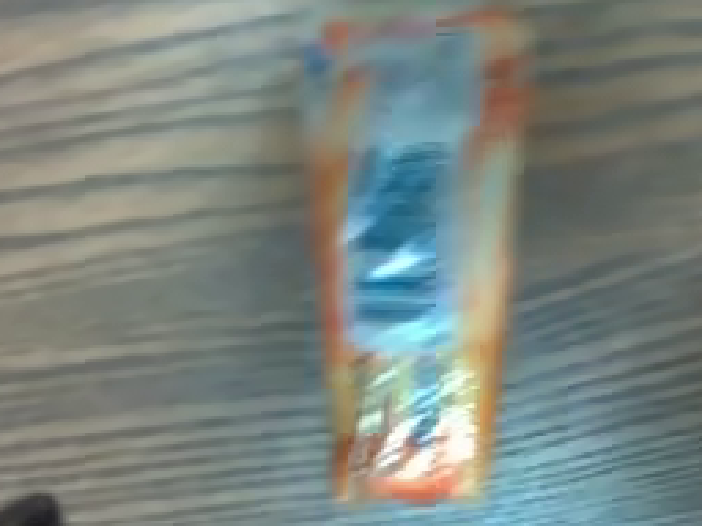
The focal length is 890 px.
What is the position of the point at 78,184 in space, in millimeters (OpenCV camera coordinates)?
(-54, -16, 181)

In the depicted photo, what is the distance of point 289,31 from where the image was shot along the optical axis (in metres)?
0.166

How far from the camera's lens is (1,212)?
185mm

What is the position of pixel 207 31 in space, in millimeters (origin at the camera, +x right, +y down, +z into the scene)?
(-27, -44, 168)

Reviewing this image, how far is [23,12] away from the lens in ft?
0.564

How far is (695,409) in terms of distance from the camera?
7.03 inches

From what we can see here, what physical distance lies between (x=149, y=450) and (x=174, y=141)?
0.068 m

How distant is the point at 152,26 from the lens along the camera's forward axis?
16.9 centimetres

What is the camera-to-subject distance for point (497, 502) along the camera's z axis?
0.626 feet

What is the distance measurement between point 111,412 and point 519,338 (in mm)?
88

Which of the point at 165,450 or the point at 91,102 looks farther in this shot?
the point at 165,450

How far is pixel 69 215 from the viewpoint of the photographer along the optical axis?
0.183 metres

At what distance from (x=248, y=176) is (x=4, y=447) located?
3.29 inches

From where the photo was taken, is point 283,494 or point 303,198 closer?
point 303,198

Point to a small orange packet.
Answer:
[418,267]

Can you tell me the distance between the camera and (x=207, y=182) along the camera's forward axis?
17.7cm

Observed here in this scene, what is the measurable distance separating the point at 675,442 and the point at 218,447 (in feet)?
0.317
